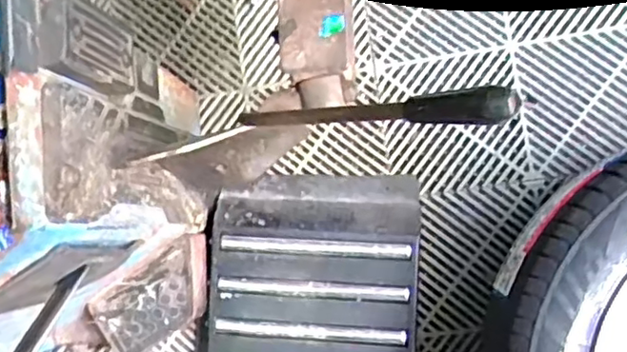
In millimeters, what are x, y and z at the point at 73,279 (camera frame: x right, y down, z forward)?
(-245, 106, 672)

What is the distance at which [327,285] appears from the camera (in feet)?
3.014

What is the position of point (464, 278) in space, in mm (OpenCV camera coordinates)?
(212, 144, 923)

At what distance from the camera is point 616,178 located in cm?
70.8

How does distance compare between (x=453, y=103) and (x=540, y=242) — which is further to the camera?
(x=540, y=242)

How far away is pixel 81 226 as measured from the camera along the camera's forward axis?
1.943 feet

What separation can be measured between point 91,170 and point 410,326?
20.35 inches

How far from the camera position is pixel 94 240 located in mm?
645

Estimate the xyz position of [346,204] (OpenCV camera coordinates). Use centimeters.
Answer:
(4.7, 4.0, 93.6)

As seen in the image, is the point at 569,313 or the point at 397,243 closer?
the point at 569,313

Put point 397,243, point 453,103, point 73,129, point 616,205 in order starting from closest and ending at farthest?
point 453,103 < point 73,129 < point 616,205 < point 397,243

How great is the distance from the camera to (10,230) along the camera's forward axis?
0.496 m

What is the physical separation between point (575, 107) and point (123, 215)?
61.4 centimetres

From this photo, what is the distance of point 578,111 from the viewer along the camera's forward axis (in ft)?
2.960

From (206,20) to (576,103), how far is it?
1.816 ft

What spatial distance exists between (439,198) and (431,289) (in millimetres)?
131

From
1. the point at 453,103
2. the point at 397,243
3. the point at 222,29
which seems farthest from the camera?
the point at 222,29

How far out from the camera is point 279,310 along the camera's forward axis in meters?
0.928

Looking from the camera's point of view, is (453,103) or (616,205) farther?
(616,205)

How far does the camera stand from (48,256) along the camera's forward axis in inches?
23.27

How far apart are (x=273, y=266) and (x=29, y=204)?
467 mm

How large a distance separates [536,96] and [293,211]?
37.9 centimetres

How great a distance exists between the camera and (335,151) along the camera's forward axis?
967 mm
